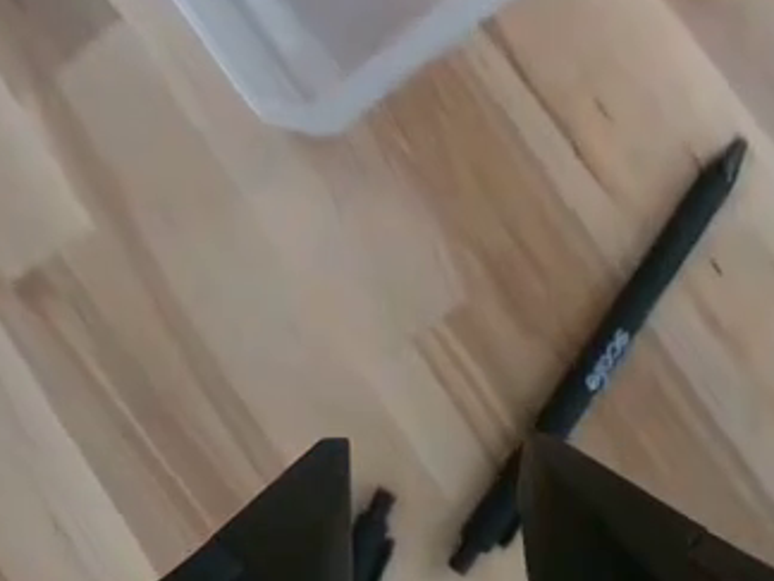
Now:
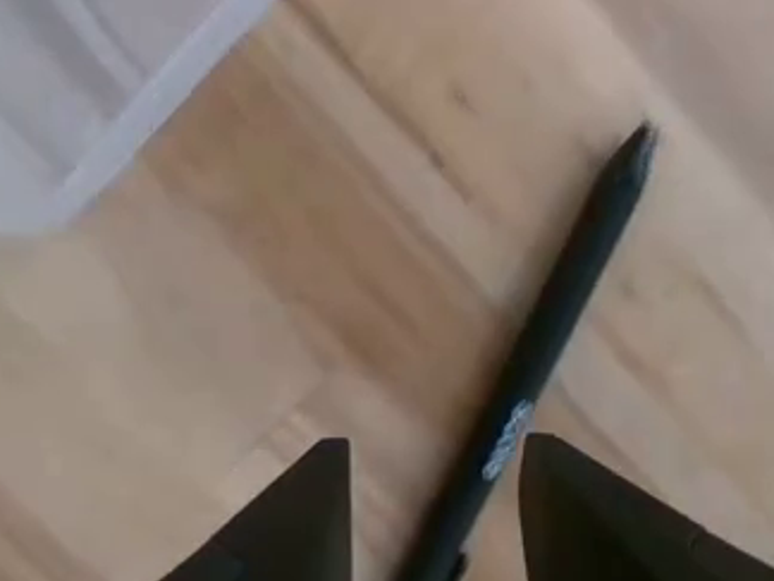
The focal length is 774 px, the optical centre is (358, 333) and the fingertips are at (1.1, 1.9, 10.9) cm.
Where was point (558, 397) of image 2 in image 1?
[650, 341]
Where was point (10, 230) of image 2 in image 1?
[283, 126]
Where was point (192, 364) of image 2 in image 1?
[371, 274]
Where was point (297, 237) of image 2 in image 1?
[466, 191]
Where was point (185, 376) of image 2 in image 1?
[364, 283]
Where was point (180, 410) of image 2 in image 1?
[354, 307]
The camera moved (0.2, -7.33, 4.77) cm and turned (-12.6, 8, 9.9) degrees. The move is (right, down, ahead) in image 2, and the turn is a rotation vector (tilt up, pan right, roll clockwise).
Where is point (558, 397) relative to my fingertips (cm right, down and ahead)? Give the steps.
In image 1: (650, 341)
Lens distortion: small
Corrected for the turn = (650, 341) rotated by (12.6, -8, -9.9) degrees = (521, 131)
Shift in y = 131 - 397 = -266 px
Pixels from centre = 131 - 333 = -202 px
Depth = (focal length * move down - pixels from centre * move ahead) / shift = (774 * (-7.33) - (-202) * 4.77) / (-266) = (-5673.42 - (-963.54)) / (-266) = -4709.88 / (-266) = 17.7 cm
Right of the camera = (x - centre x) * depth / focal length = (558 - 358) * 17.7 / 774 = 4.6 cm
Down from the camera = (y - centre y) * depth / focal length = (397 - 333) * 17.7 / 774 = 1.5 cm
From the fingertips = (right, down, depth) - fingertips = (4.6, 1.5, 17.7) - (1.1, 1.9, 10.9) = (3.5, -0.4, 6.8) cm
Between the fingers? no
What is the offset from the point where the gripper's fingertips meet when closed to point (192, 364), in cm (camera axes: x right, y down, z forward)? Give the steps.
In image 1: (371, 274)
Lens distortion: small
Corrected for the turn = (371, 274) rotated by (12.6, -8, -9.9) degrees = (235, 104)
Shift in y = 104 - 364 = -260 px
Pixels from centre = 104 - 333 = -229 px
Depth = (focal length * move down - pixels from centre * move ahead) / shift = (774 * (-7.33) - (-229) * 4.77) / (-260) = (-5673.42 - (-1092.33)) / (-260) = -4581.09 / (-260) = 17.6 cm
Right of the camera = (x - centre x) * depth / focal length = (192 - 358) * 17.6 / 774 = -3.8 cm
Down from the camera = (y - centre y) * depth / focal length = (364 - 333) * 17.6 / 774 = 0.7 cm
From the fingertips = (right, down, depth) - fingertips = (-3.8, 0.7, 17.6) - (1.1, 1.9, 10.9) = (-4.9, -1.2, 6.7) cm
Between the fingers? no
